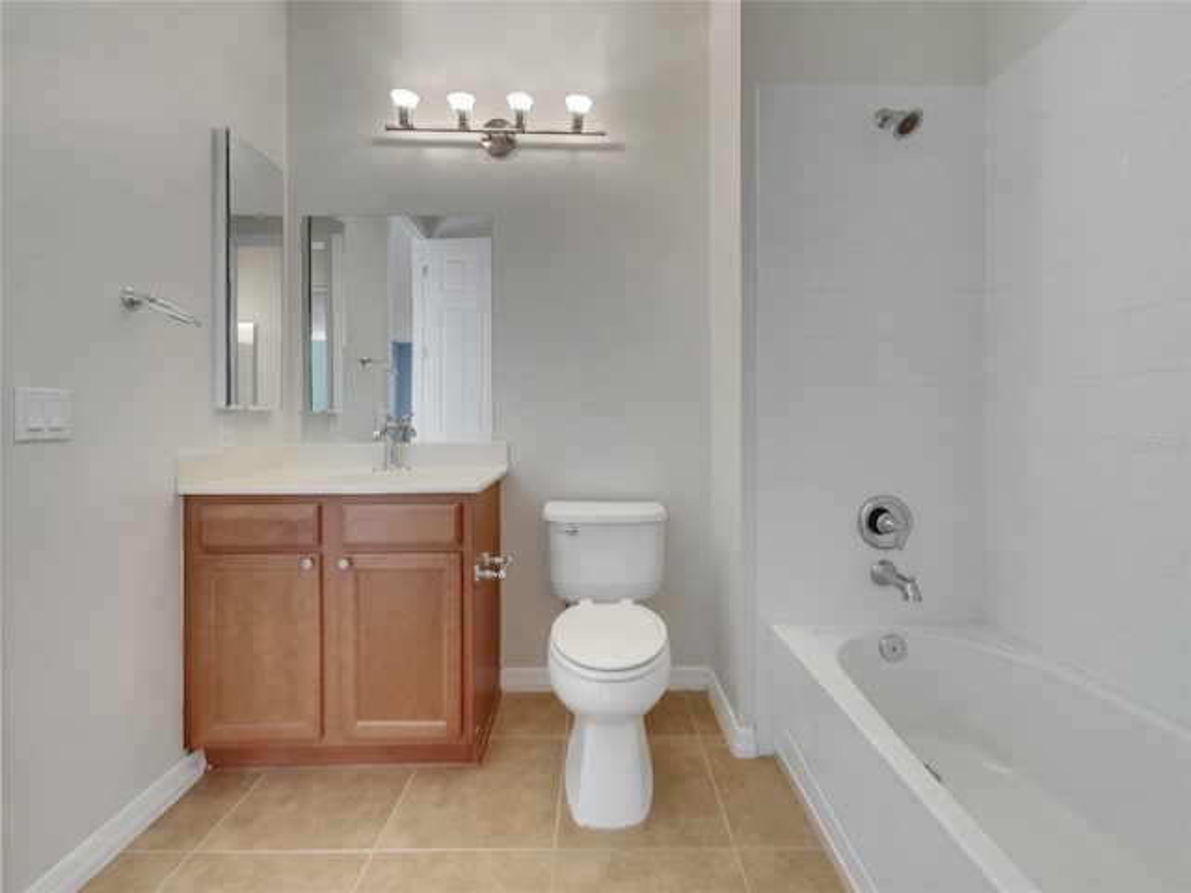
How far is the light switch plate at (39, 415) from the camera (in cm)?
126.1
